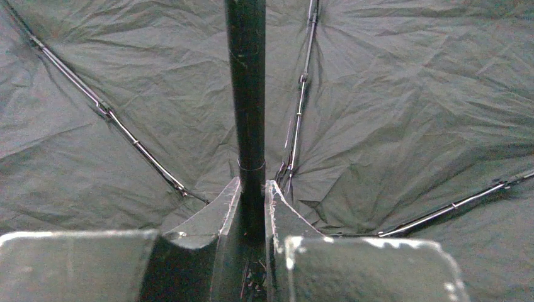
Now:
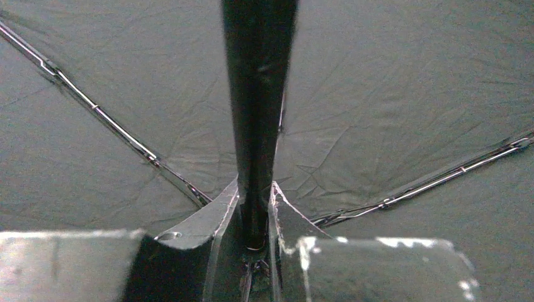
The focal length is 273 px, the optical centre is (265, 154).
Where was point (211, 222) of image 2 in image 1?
on the gripper
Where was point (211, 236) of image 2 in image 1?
on the gripper
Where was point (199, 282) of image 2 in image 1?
on the gripper
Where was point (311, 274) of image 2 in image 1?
on the gripper
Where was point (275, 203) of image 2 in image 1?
on the gripper
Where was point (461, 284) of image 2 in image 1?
on the gripper
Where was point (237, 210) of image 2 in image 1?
on the gripper
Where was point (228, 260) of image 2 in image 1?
on the gripper
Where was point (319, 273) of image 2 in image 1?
on the gripper
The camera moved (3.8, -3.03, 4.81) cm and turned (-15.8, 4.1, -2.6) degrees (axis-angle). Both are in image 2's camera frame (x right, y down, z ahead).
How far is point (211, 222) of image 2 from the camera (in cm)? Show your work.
Same point in image 1: it moves with the camera, so can't triangulate
Depth by eye ≈ 8.6 cm
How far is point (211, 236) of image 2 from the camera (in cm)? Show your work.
Same point in image 1: it moves with the camera, so can't triangulate
Depth by eye ≈ 7.3 cm
